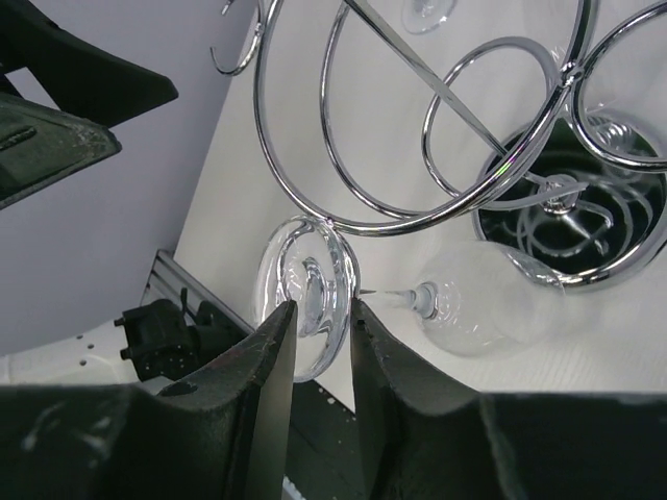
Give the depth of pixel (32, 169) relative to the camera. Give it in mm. 193
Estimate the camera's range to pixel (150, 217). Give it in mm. 759
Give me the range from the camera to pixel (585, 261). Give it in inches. 11.9
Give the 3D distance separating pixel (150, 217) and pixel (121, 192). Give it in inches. 2.7
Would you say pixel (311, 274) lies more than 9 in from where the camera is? nope
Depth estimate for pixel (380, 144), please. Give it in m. 0.467
